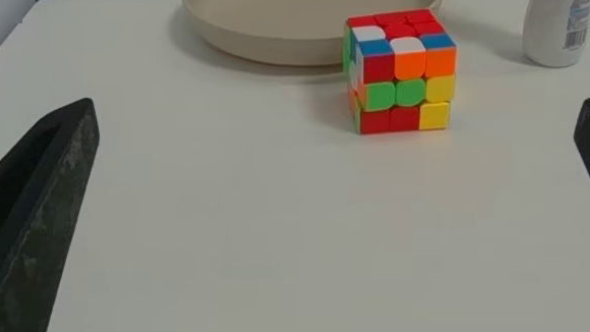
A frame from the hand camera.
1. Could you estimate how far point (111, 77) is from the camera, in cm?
48.7 cm.
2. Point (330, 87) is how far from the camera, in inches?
18.0 in.
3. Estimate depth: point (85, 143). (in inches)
4.6 in.
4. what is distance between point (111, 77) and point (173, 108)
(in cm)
7.3 cm.
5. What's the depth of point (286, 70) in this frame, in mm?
480 mm.
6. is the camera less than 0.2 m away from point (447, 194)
No.
